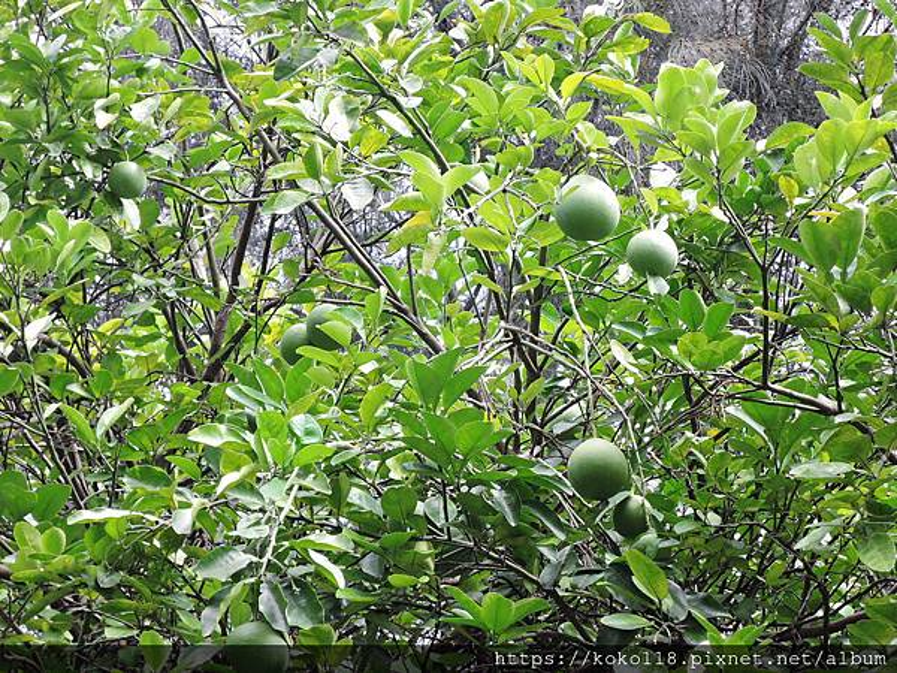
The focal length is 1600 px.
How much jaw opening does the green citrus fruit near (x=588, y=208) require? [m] 0.09 metres
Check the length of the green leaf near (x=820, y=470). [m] 0.08 metres
